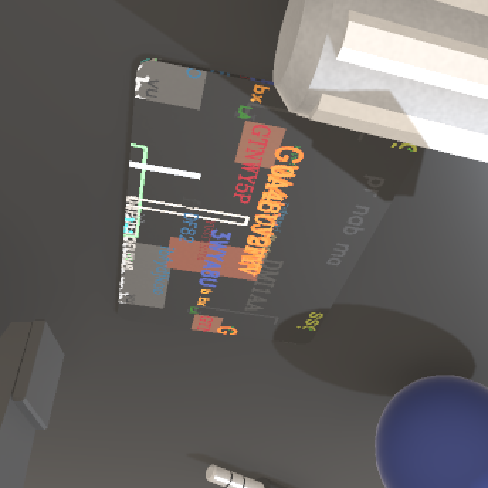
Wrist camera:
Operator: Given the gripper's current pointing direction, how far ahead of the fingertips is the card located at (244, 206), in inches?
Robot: 0.9 in.
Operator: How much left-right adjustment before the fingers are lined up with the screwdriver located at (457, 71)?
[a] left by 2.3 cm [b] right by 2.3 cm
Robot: [b] right by 2.3 cm
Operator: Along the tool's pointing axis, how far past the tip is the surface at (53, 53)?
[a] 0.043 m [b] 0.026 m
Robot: [b] 0.026 m
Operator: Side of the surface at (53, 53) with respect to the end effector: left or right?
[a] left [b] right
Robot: [a] left
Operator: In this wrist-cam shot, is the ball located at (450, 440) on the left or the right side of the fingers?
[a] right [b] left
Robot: [a] right
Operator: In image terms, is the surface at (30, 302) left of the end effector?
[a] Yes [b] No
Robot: [a] Yes
